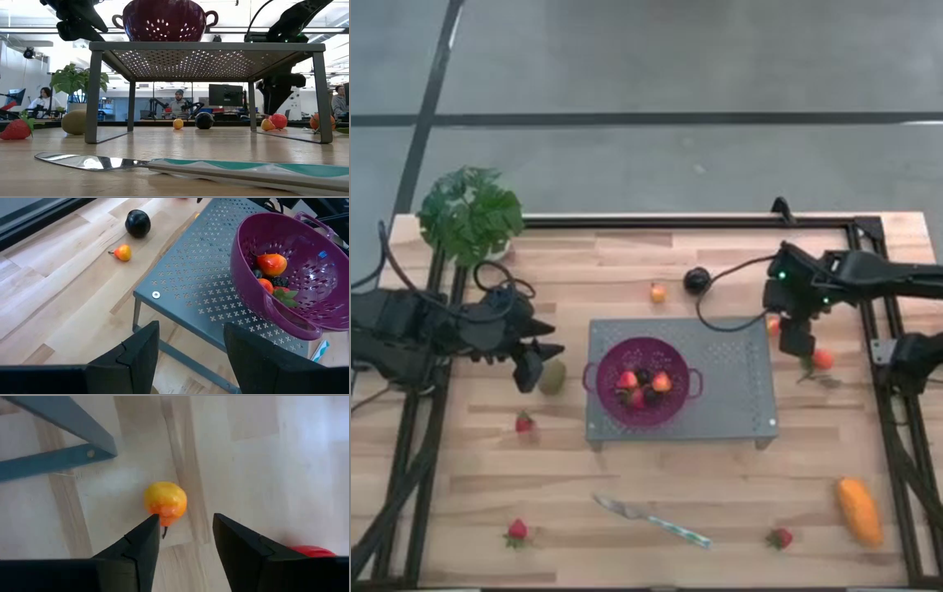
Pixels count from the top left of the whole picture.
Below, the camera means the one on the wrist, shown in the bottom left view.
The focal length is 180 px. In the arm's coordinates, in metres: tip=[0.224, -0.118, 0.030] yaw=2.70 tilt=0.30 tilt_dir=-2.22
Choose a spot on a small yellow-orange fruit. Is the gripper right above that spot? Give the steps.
Small yellow-orange fruit: pixel (165, 500)
Going straight down, the gripper lands at: (185, 514)
Offset right in the picture ≈ -0.015 m
Offset up in the picture ≈ 0.012 m
Picture right, in the arm's axes = (cos(yaw), sin(yaw)) = (cos(2.70), sin(2.70)) = (-0.904, 0.427)
Picture up, in the arm's axes = (-sin(yaw), cos(yaw)) = (-0.427, -0.904)
Move = offset right × picture right + offset up × picture up = -0.015 × (-0.904, 0.427) + 0.012 × (-0.427, -0.904) = (0.008, -0.017) m
Goal = tip + move = (0.224, -0.118) + (0.008, -0.017) = (0.232, -0.135) m
Distance to move = √(0.008² + (-0.017)²) = 0.019 m
Lined up (within 0.02 m)? 0.019 < 0.02, so yes
